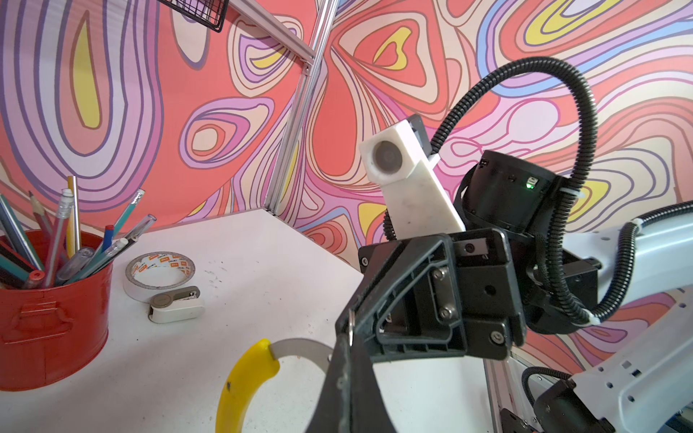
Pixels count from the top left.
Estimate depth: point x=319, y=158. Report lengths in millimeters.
~766 mm.
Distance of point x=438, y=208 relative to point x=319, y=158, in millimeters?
~643 mm.
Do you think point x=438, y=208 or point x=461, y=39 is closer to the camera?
Point x=438, y=208.
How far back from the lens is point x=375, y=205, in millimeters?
~707 mm.
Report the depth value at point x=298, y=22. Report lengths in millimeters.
~631 mm.
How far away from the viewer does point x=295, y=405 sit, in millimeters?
~317 mm.
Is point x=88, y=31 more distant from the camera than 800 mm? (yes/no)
No.
